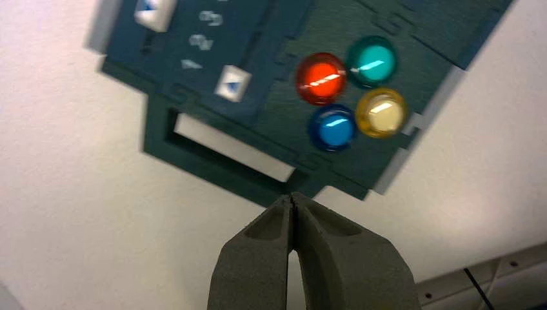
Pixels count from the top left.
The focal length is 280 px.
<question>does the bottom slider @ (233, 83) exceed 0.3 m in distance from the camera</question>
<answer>No</answer>
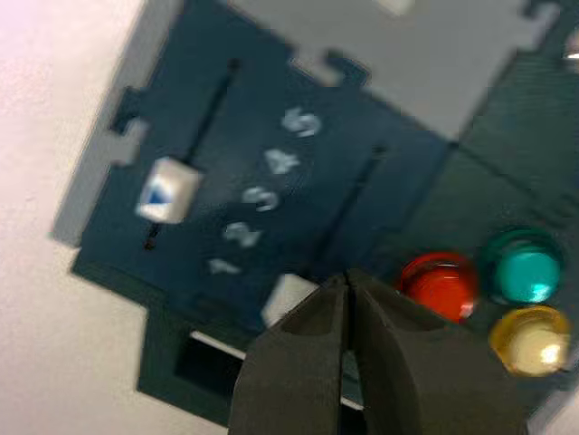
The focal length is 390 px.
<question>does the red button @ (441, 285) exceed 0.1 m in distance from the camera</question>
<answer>Yes</answer>
